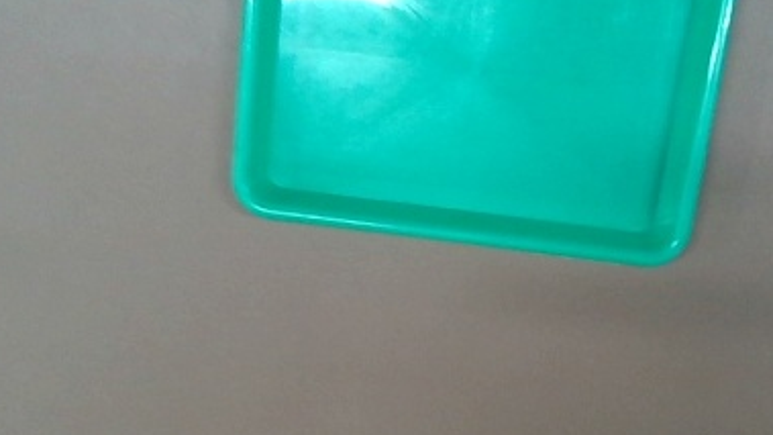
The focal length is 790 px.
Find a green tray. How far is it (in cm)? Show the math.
Pixel: (482, 58)
Opposite edges: (246, 32), (716, 89)
Span in pixels = sqrt((716 - 246)**2 + (89 - 32)**2) = 473 px
Actual span ~ 33.2 cm
Depth = focal length * actual span / span in pixels = 790 * 33.2 / 473 = 55.5 cm
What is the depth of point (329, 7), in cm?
57.0
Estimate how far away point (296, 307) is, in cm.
62.3
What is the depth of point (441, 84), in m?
0.581
